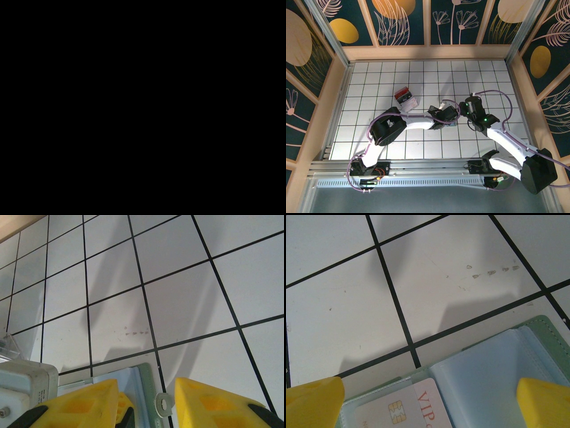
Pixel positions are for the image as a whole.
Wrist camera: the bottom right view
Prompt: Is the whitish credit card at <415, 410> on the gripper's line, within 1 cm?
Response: No.

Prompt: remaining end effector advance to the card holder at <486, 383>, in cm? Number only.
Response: 0.6

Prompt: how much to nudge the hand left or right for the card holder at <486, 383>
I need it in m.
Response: right: 0.033

